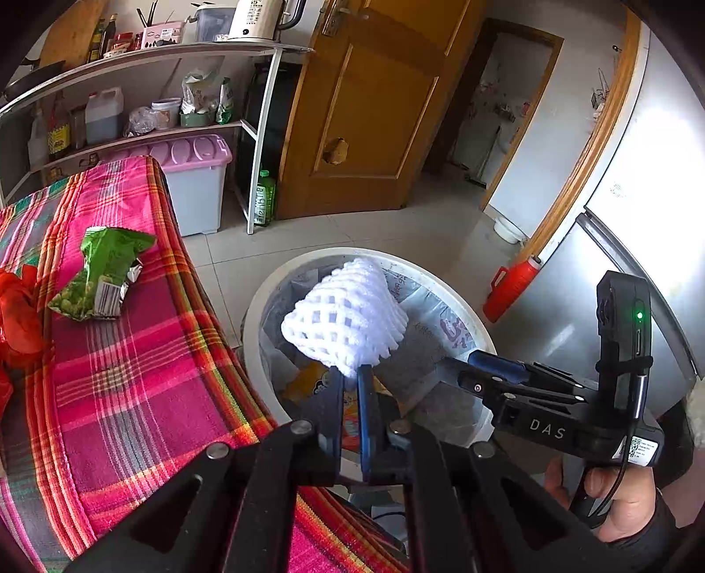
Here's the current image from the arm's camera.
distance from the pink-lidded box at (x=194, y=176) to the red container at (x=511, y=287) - 121.3 centimetres
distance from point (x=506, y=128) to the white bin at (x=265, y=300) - 378.5 centimetres
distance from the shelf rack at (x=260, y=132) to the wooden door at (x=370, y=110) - 49.2 centimetres
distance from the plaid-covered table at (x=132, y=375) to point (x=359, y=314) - 12.5 centimetres
